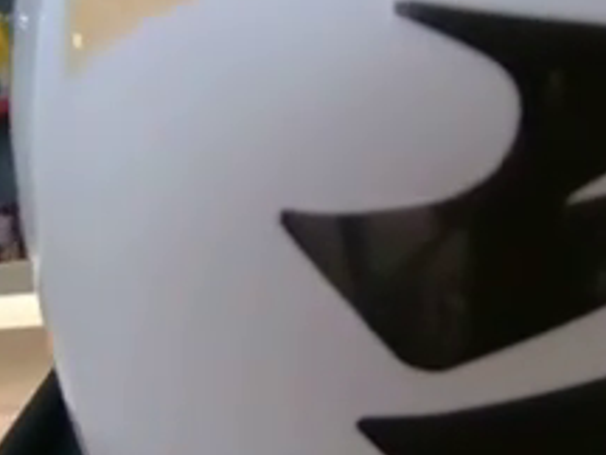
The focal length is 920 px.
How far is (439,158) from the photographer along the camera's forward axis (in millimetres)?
52

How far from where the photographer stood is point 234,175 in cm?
5.6

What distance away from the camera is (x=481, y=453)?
59 mm

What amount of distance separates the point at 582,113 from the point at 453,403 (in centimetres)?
2.0

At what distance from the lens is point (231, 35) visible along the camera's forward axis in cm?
5.5

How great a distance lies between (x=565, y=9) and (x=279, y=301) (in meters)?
0.024

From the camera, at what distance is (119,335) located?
0.065 m

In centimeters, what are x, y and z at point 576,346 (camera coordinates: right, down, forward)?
(1.7, 0.8, 5.6)

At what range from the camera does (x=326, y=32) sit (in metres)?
0.052

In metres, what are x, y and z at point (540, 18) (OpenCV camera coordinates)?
(0.013, -0.011, 0.051)

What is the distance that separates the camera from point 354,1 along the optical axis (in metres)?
0.052

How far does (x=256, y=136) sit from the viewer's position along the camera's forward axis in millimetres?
55

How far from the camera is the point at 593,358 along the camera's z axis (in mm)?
56

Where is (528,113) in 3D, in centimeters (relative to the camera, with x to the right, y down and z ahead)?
(1.3, -0.6, 5.2)
